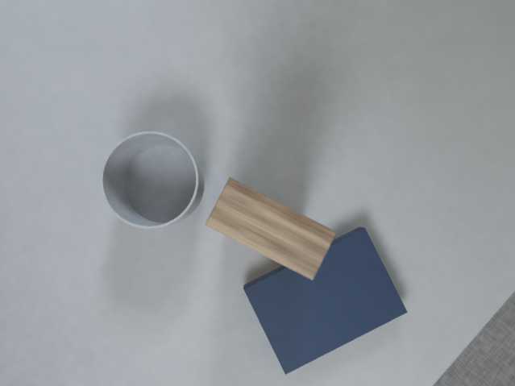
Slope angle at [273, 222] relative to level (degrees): 0
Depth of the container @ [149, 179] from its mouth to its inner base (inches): 2.1
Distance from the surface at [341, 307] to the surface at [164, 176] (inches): 8.1
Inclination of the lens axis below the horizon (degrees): 87
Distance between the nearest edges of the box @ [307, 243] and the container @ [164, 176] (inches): 1.1
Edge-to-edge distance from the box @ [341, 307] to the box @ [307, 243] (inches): 0.4
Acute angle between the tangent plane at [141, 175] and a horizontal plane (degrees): 0
